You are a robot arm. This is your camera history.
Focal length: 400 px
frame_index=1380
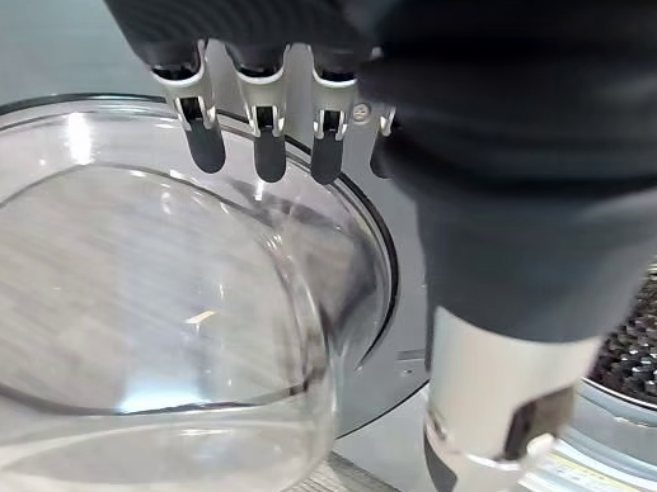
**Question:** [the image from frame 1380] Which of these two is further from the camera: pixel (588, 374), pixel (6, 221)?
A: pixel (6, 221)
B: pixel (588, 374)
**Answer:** B

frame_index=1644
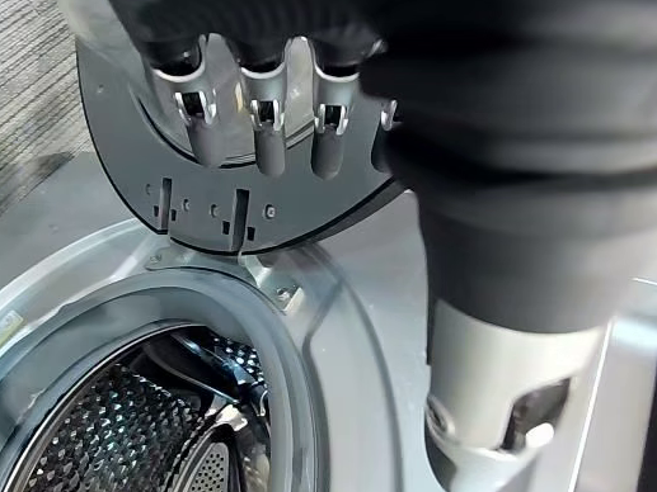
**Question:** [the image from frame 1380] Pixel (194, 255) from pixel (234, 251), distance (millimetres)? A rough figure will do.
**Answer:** 24 millimeters

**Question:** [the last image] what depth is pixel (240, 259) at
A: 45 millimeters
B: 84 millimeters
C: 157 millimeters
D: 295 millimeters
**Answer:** D

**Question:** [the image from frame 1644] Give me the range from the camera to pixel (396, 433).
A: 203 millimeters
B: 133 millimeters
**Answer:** A

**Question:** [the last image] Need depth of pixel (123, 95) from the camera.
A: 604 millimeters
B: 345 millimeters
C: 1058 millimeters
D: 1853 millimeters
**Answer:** B

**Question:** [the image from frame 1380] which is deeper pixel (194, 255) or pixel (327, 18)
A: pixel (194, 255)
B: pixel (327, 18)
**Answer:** A

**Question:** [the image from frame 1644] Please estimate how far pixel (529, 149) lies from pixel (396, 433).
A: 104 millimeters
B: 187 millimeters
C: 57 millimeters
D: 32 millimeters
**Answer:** B

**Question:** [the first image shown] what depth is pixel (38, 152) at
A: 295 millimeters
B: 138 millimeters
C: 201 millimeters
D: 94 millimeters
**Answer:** C

